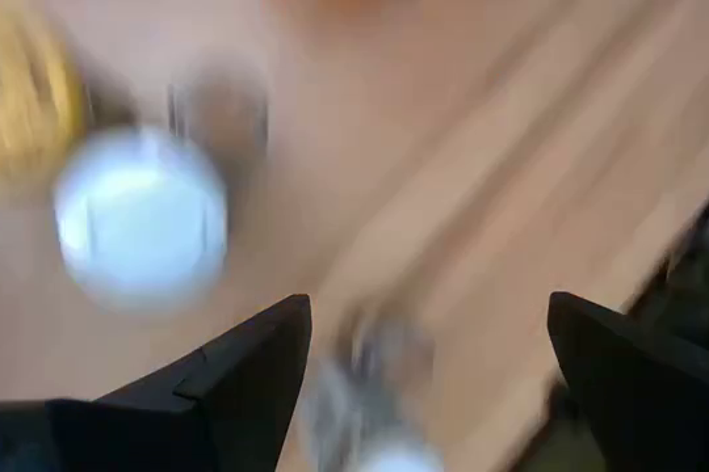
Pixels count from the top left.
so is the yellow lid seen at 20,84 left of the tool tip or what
Yes.
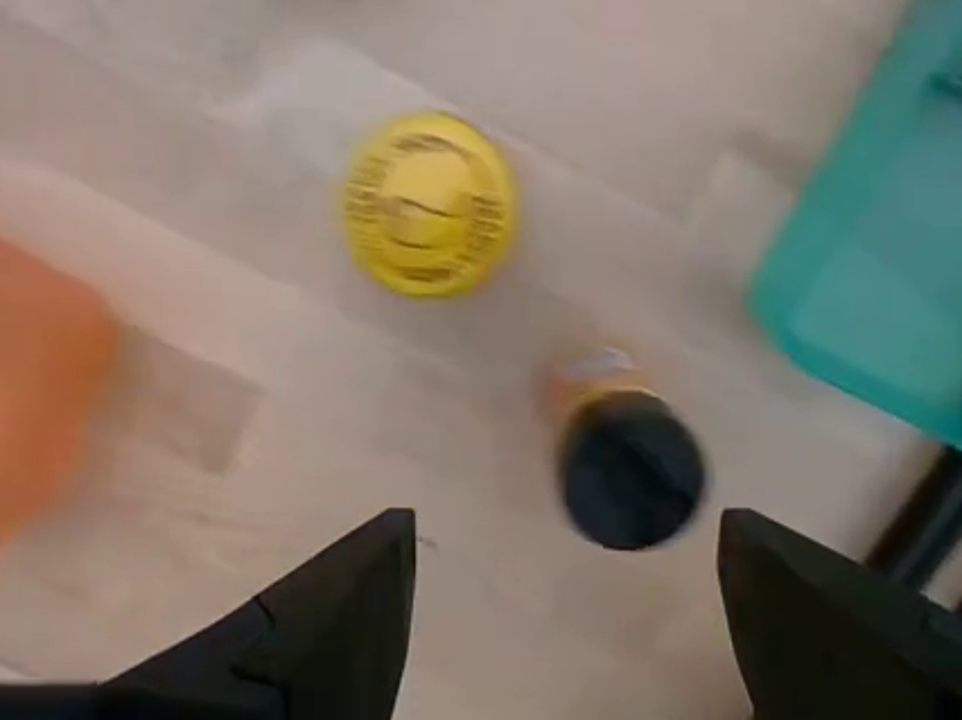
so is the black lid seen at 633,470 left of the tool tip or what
No.
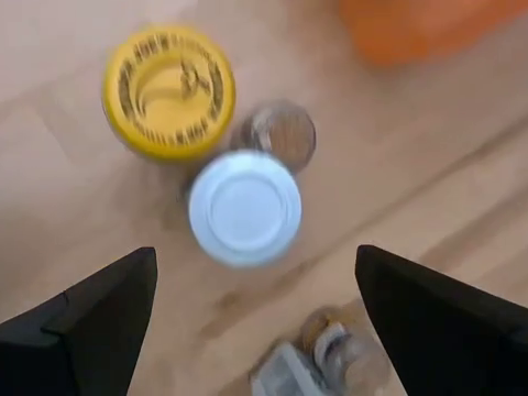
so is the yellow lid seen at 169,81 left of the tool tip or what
Yes.
